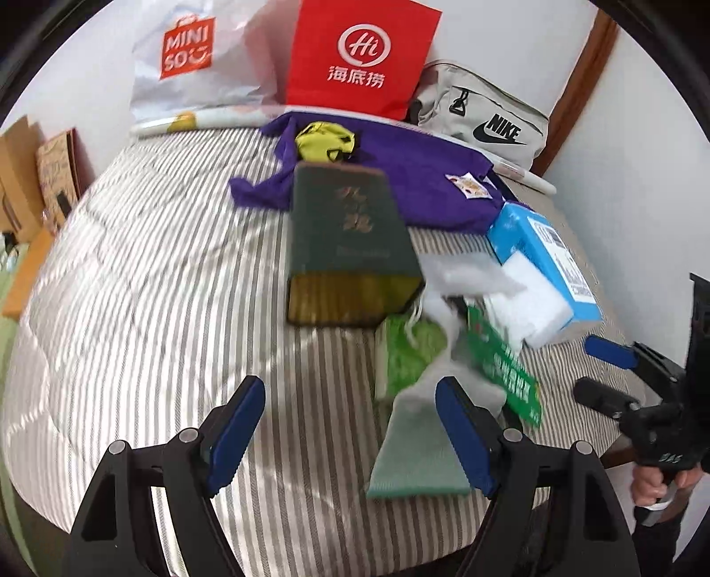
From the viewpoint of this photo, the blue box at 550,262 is 0.218 m away.
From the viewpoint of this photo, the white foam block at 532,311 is 0.192 m away.
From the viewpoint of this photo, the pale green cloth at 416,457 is 0.143 m away.
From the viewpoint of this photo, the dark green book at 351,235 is 0.155 m away.
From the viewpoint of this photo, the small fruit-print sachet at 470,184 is 0.357 m away.
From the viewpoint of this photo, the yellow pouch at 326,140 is 0.267 m away.
